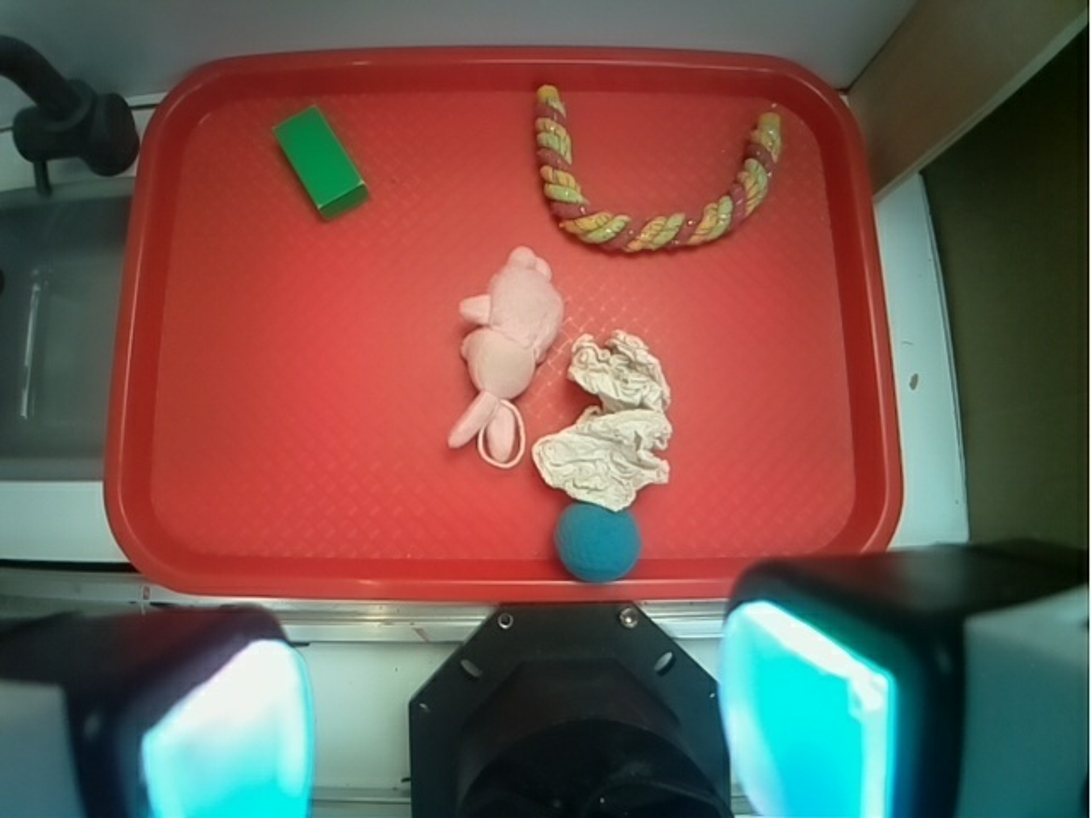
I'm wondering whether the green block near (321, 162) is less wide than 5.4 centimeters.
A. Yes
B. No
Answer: A
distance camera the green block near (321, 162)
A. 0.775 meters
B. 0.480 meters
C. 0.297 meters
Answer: C
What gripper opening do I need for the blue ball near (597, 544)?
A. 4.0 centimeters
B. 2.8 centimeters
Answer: A
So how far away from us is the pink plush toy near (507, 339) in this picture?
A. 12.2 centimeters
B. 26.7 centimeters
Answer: B
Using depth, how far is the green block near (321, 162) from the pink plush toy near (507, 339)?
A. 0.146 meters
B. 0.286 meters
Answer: A
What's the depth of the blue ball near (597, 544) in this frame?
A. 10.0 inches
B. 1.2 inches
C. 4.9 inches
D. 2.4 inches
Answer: A
